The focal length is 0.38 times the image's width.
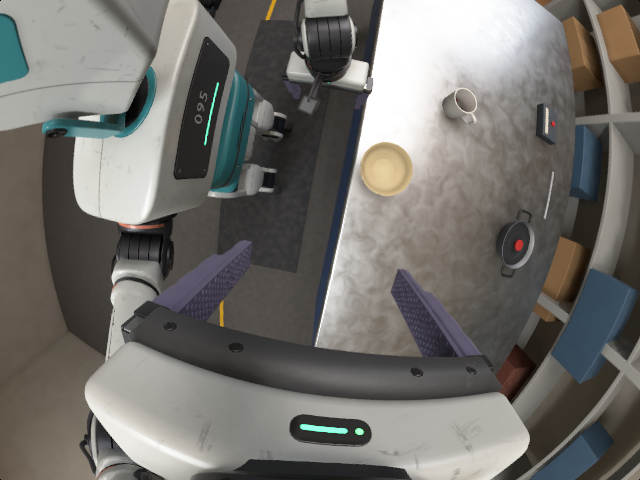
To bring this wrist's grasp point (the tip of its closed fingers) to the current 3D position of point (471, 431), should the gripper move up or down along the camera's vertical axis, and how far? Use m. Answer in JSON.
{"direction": "down", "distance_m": 0.027}

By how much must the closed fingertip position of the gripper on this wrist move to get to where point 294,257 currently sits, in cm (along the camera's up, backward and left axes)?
(-9.4, -142.0, 17.6)

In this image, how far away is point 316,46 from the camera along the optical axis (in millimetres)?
214

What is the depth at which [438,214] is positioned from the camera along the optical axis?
0.69 m

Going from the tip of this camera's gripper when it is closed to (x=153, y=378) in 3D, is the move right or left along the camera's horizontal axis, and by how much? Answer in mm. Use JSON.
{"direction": "left", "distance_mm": 45}

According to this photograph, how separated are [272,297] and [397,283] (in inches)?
64.38

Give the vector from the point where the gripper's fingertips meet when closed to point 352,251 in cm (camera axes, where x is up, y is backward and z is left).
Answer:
(-1.0, -52.3, -9.6)

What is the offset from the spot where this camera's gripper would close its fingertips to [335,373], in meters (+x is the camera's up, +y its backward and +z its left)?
(-0.015, 0.144, -0.001)

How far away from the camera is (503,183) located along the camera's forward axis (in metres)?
0.65

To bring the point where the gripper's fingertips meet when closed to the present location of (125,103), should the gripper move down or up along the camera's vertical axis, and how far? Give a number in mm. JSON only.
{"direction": "up", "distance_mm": 153}

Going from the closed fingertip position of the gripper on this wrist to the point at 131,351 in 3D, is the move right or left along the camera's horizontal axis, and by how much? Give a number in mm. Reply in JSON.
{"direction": "left", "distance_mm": 56}

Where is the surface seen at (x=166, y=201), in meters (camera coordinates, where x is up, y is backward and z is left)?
(0.050, -0.266, 0.199)

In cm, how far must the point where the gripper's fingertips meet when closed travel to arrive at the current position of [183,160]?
23.2

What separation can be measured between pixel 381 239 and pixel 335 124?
1.01 m

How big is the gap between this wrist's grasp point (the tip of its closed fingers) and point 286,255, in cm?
143.9

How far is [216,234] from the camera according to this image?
161.7 centimetres

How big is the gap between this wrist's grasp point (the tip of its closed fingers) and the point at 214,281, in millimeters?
101

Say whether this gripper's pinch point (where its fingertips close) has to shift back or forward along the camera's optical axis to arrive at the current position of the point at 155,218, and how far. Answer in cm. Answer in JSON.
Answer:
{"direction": "forward", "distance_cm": 6.5}

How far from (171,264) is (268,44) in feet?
5.39

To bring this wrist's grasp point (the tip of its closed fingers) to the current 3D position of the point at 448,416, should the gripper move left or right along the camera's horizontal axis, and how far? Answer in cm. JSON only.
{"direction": "right", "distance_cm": 3.2}
